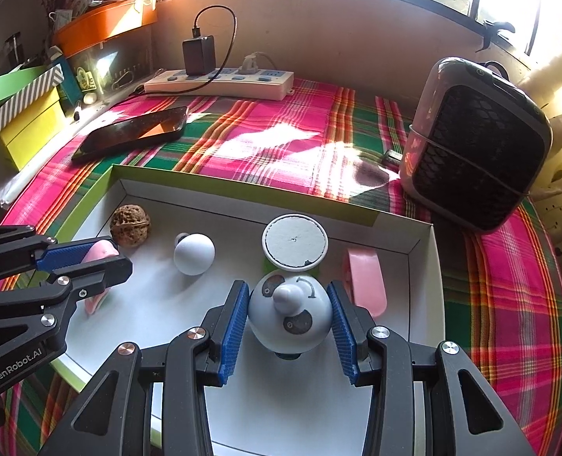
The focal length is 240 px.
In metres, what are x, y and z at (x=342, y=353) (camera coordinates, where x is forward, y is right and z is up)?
(0.083, 0.024, -0.049)

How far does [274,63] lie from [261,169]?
1.090ft

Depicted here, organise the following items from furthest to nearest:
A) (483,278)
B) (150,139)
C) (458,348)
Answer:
(150,139)
(483,278)
(458,348)

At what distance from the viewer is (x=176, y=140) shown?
0.771 feet

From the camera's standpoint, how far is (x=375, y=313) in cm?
10.6

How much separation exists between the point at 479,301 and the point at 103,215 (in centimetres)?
30.6

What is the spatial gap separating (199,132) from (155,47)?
16.59 inches

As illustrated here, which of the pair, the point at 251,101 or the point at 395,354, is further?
the point at 251,101

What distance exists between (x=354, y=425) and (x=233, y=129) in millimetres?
278

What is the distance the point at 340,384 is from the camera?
4.17 inches

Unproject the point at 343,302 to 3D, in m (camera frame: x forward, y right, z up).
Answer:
(0.098, 0.027, -0.032)

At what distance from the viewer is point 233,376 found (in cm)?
10.8

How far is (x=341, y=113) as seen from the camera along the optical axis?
0.952 ft

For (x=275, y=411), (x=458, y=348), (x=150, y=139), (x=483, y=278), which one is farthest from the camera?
(x=150, y=139)

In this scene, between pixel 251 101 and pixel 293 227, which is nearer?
pixel 293 227

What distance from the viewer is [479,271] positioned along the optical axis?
148mm

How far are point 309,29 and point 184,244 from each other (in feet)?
1.42

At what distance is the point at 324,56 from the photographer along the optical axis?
0.36m

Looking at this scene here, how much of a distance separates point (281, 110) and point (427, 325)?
28.2 cm

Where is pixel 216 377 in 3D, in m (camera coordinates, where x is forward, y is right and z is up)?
(0.065, -0.021, -0.048)

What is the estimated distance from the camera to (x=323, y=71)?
380mm

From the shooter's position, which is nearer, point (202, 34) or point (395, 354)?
point (395, 354)

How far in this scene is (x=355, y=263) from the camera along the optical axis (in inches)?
4.95
